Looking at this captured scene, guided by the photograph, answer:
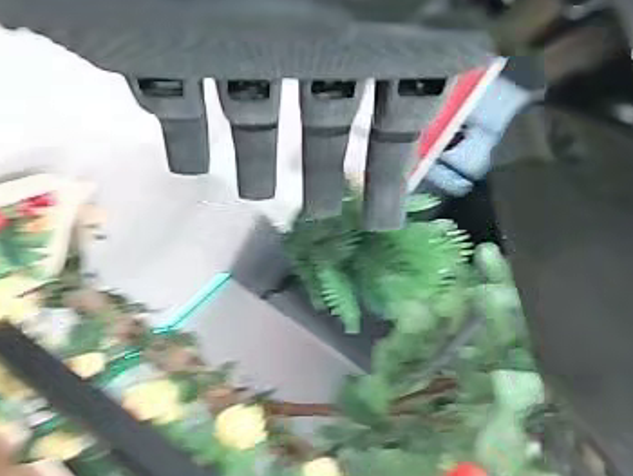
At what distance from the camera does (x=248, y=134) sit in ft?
0.514

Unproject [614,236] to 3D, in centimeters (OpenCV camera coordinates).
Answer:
(3.6, 0.0, 6.8)

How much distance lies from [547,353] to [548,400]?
0.011 m

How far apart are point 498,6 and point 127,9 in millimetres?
39

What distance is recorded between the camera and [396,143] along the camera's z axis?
0.143 meters

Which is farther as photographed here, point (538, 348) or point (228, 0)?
point (538, 348)

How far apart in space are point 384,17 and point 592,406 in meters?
0.066

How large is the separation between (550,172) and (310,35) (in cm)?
3.5

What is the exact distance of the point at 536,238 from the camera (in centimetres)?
8.2

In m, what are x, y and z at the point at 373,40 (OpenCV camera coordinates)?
(0.007, -0.023, 0.066)

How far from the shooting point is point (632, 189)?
0.206ft

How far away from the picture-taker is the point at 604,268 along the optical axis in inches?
2.84

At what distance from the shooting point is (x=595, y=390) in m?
0.084

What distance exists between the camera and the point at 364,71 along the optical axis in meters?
0.074

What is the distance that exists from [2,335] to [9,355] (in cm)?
1.4

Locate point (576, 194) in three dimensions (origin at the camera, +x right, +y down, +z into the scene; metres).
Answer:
(0.032, -0.005, 0.070)

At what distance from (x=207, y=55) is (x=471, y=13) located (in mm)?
32

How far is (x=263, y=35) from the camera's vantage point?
0.065m

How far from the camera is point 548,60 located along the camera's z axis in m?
0.064
